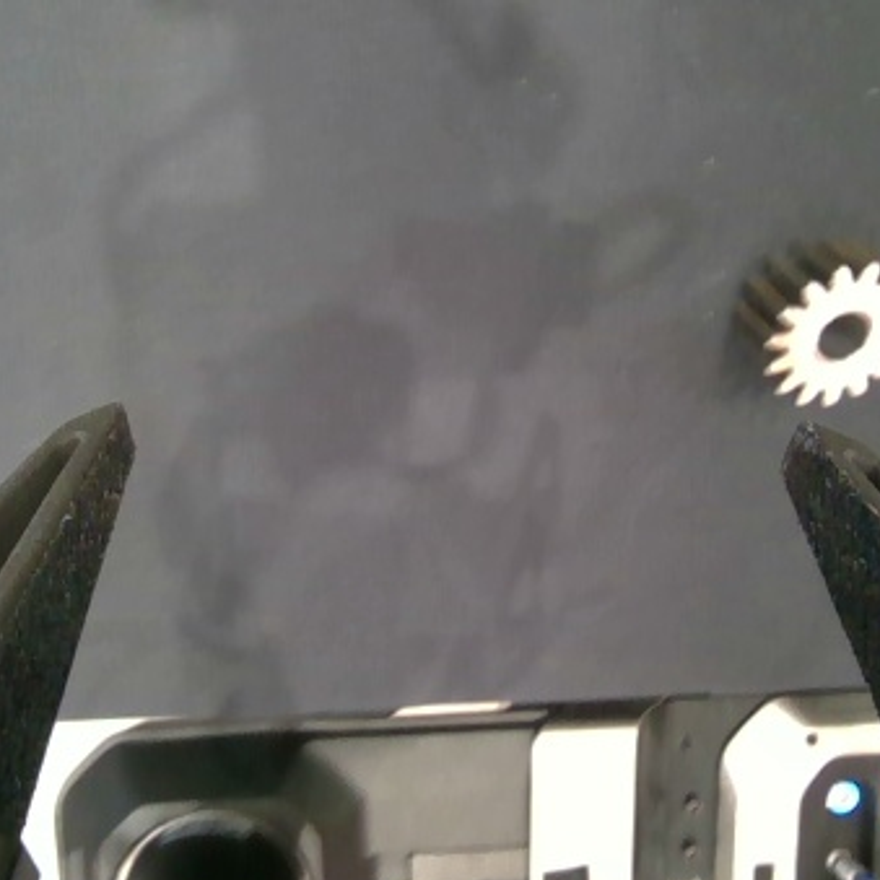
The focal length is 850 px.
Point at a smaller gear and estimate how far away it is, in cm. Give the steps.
Location: (824, 307)
Endpoints: (801, 250), (868, 385)
Apparent size = √((868 − 801)² + (385 − 250)²) = 151 px
Actual size ≈ 4.3 cm
Depth = focal length × actual size / apparent size = 850 × 4.3 / 151 = 24.2 cm
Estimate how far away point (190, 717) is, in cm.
32.9
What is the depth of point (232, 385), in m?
0.252
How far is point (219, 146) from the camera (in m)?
0.214
